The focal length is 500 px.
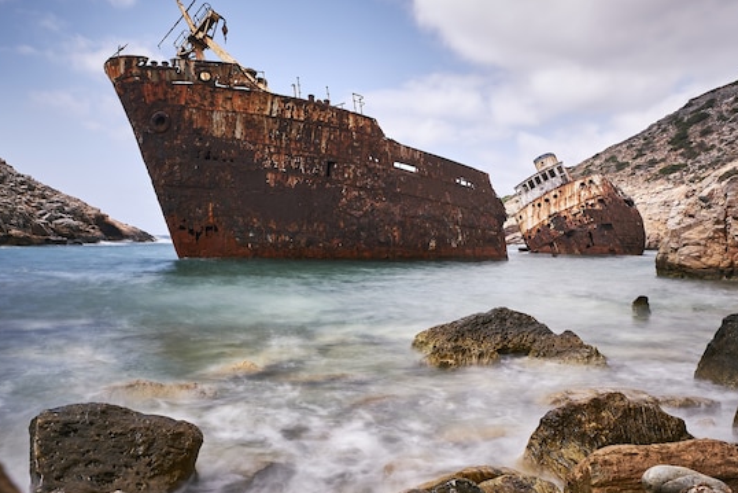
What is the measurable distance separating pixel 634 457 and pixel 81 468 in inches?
105

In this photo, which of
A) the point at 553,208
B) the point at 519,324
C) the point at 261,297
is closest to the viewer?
the point at 519,324

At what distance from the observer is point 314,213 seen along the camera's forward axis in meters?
13.4

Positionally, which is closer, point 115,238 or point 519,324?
point 519,324

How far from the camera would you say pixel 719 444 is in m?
2.31

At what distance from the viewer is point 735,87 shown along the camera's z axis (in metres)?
49.7

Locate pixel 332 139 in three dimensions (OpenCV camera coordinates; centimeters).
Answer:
(-99, -293, 1354)

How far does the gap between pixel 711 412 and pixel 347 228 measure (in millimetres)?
10967

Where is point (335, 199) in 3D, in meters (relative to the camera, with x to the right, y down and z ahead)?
(-0.91, -1.28, 13.59)

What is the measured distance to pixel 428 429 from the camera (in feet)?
11.3

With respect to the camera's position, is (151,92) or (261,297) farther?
(151,92)

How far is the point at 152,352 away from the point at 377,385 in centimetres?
279

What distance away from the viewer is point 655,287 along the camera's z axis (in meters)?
11.0

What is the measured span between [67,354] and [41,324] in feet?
6.68

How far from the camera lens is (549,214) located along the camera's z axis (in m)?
23.8

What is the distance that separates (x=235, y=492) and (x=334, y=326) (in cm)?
443

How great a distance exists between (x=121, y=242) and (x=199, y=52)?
3639 centimetres

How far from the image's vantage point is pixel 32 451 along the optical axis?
2.65m

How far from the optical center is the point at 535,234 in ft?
81.2

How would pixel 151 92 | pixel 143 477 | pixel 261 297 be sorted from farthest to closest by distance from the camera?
1. pixel 151 92
2. pixel 261 297
3. pixel 143 477

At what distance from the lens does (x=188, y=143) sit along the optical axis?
12.3 meters

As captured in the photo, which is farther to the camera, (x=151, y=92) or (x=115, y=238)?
(x=115, y=238)

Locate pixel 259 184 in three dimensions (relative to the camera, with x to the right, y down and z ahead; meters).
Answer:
(-2.79, -1.59, 12.78)
